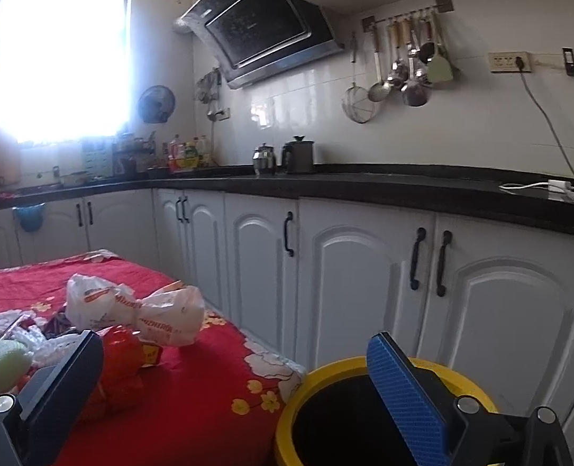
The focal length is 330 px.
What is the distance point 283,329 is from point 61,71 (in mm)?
2303

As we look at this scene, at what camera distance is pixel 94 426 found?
211 millimetres

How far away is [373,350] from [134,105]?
2519mm

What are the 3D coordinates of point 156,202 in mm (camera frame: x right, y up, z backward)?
(-746, 180, -1765)

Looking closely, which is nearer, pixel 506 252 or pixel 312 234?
pixel 506 252

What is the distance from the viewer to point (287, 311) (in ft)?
3.234

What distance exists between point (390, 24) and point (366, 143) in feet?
1.767

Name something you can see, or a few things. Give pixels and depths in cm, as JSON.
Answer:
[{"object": "black counter", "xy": [397, 190], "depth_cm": 62.5}]

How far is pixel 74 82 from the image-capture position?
5.924ft

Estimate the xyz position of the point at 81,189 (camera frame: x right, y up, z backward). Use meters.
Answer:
(-1.115, 0.255, -1.512)

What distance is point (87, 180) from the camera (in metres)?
1.911

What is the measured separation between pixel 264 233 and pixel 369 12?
1065mm

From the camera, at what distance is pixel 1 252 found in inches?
47.86

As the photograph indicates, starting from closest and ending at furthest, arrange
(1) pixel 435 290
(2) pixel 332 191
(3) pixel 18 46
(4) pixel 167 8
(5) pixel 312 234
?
(1) pixel 435 290
(2) pixel 332 191
(5) pixel 312 234
(3) pixel 18 46
(4) pixel 167 8

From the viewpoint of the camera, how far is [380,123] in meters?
1.258

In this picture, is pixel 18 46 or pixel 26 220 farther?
pixel 18 46

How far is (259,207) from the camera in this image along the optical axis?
1.021m

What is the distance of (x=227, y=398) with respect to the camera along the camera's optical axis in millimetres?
282
